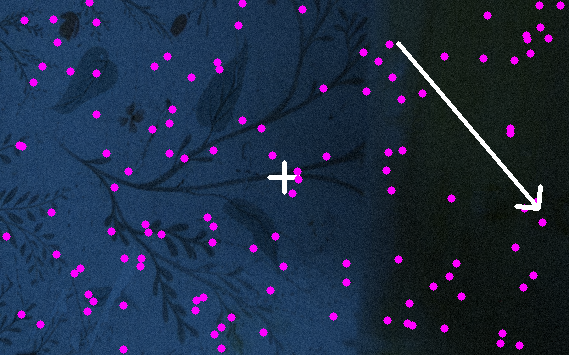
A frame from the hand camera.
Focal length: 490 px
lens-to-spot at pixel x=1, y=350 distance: 20.1 centimeters
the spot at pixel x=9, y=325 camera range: 20.0 centimeters
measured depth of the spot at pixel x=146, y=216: 18.1 centimeters
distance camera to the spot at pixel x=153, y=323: 18.0 centimeters
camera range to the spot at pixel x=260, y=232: 16.8 centimeters
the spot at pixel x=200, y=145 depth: 17.4 centimeters
